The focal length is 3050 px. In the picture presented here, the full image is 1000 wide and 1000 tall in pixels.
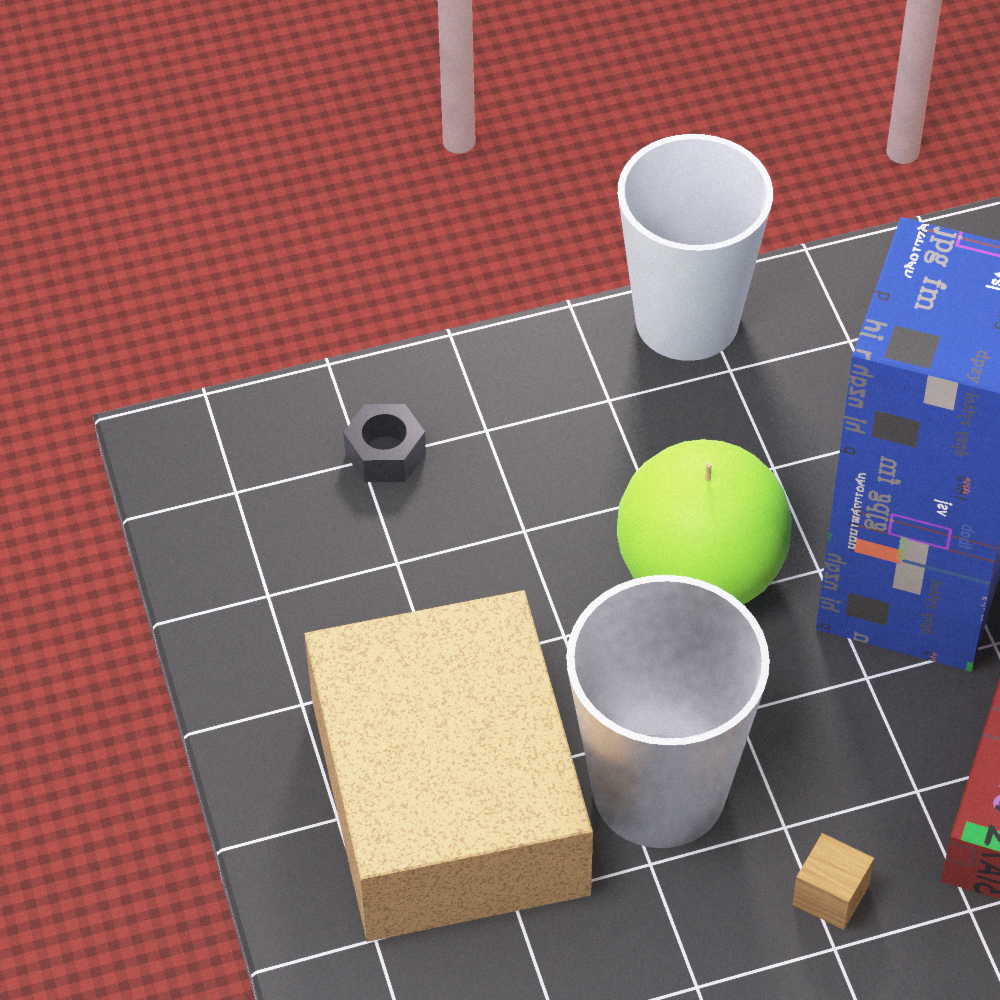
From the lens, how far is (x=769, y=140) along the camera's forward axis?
2.618 metres

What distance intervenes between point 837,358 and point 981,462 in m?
0.228

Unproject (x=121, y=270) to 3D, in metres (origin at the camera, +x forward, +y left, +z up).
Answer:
(2.539, 0.315, 0.191)

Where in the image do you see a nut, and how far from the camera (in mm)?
[384, 426], 1397 mm

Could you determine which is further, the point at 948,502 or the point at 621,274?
the point at 621,274

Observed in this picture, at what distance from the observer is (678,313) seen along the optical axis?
1394 mm

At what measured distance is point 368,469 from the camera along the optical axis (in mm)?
1380

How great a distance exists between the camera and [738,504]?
1.296 metres

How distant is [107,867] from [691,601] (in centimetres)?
105.9

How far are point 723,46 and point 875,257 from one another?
1252 mm

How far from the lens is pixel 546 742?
48.93 inches

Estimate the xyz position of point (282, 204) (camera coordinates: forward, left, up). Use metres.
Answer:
(2.581, 0.184, 0.250)

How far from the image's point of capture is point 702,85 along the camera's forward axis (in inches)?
104.60

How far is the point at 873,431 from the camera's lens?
1215 millimetres

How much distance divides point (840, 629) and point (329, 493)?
240 mm

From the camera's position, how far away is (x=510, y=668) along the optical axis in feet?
4.147

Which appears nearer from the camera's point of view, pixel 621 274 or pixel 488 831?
pixel 488 831

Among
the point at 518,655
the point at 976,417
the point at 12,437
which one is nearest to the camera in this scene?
the point at 976,417
